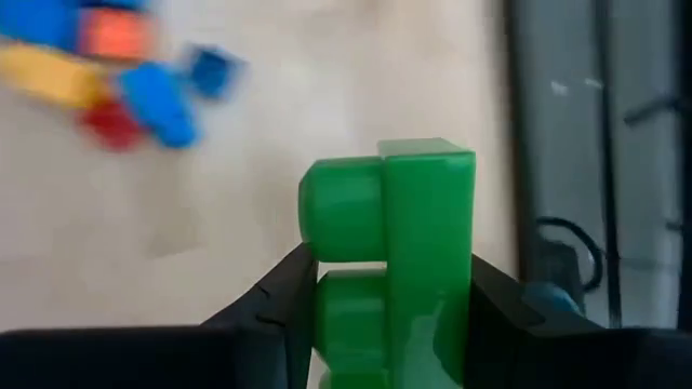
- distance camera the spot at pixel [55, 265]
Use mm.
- 272 millimetres
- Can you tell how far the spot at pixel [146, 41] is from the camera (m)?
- 0.263 metres
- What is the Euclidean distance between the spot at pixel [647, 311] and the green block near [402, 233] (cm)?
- 49.6 centimetres
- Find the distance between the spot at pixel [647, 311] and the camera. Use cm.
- 40.9 centimetres
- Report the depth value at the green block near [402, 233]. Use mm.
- 76 millimetres
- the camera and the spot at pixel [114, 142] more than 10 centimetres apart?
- yes
